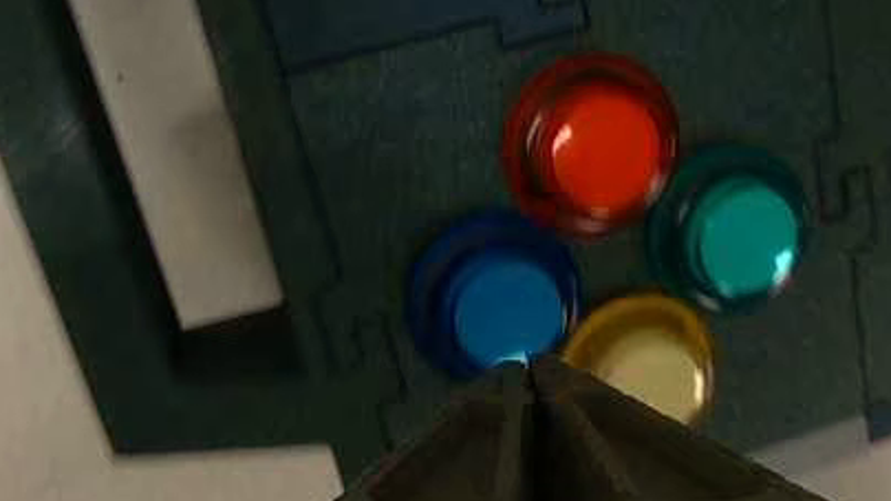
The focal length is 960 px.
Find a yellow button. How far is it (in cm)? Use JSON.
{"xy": [640, 343], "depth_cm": 17.8}
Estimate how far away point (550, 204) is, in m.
0.17
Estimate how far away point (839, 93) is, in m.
0.18
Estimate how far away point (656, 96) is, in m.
0.17
